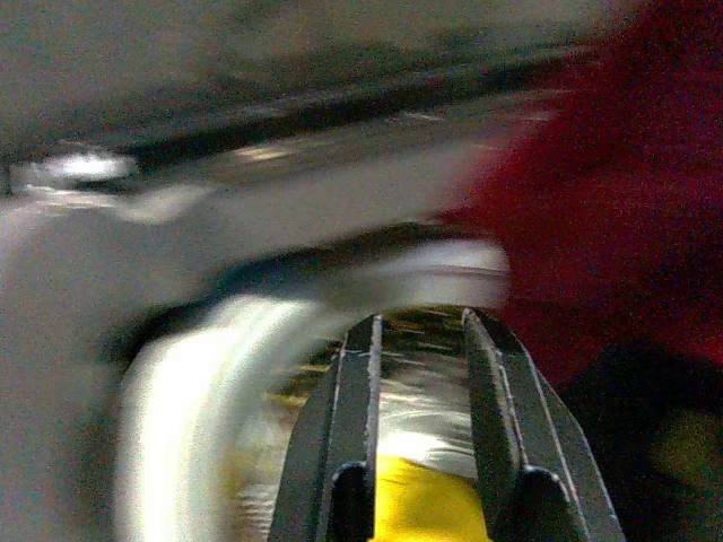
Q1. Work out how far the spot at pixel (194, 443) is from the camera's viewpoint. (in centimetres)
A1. 31.1 centimetres

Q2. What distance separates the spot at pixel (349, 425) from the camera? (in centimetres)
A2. 7.3 centimetres

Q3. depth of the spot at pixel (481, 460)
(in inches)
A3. 3.3 inches

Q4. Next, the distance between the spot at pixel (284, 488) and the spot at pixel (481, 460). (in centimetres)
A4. 3.6 centimetres

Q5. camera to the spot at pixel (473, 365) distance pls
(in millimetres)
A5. 93 millimetres

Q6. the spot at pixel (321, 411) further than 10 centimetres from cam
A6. no

